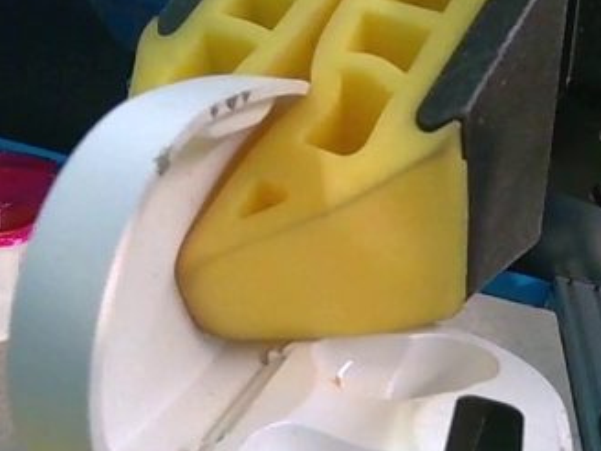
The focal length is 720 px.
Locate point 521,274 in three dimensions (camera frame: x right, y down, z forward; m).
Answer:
(0.237, 0.053, 0.745)

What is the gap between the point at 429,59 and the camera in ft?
0.282

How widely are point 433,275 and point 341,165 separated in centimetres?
2.0

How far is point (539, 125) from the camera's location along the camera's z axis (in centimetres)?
10.0

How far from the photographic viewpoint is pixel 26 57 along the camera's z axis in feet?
2.520

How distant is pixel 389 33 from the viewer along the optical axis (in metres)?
0.093

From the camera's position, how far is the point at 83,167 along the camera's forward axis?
7.0 cm

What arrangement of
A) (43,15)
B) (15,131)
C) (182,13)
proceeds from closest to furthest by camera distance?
1. (182,13)
2. (43,15)
3. (15,131)

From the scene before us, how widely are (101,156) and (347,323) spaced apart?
39 mm

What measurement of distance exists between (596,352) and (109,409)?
630mm

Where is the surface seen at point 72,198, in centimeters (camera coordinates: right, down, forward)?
(-2.1, -0.3, 6.9)

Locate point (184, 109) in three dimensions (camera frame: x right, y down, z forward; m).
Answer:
(-0.011, -0.012, 0.073)

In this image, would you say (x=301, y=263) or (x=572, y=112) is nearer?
(x=301, y=263)

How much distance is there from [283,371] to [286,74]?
39mm

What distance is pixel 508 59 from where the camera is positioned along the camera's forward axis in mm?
84

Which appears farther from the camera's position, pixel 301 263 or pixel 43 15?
pixel 43 15

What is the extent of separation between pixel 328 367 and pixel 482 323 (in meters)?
0.579

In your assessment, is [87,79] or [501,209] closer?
[501,209]

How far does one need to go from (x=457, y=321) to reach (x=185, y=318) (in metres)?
0.578

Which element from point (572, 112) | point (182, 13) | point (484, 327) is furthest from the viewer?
point (484, 327)

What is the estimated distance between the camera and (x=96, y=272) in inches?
2.59

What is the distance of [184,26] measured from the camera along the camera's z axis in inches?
4.13

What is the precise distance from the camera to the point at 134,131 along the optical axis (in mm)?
71
